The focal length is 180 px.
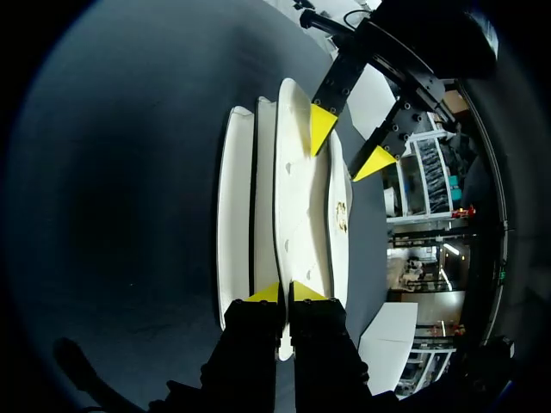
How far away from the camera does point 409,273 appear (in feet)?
9.279

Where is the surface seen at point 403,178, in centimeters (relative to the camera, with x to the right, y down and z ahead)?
(173.4, -50.8, 221.7)

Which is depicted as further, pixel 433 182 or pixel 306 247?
pixel 433 182

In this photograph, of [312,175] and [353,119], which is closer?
[312,175]

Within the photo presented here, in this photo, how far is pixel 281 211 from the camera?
0.349ft

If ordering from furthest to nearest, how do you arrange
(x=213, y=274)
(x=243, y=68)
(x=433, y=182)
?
1. (x=433, y=182)
2. (x=243, y=68)
3. (x=213, y=274)

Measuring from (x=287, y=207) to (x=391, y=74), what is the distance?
0.125 m

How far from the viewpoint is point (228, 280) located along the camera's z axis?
0.423 ft

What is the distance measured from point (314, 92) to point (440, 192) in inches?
98.41

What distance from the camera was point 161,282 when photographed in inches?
3.75

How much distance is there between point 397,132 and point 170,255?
187mm

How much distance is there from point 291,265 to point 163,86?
17.3cm

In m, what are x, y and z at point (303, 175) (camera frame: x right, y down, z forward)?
(0.014, -0.027, 0.128)

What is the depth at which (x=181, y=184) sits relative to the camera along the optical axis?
11.4cm

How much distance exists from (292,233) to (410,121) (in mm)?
126

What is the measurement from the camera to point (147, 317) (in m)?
0.081

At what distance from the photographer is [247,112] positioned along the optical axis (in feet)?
0.529

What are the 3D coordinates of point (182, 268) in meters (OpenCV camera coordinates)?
(-0.071, 0.038, 0.109)

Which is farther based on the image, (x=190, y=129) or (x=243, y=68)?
(x=243, y=68)

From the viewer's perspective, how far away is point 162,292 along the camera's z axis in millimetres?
94

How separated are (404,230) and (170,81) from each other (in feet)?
9.434

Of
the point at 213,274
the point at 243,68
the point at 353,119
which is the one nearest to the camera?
the point at 213,274

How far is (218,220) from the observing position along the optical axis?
0.131 m
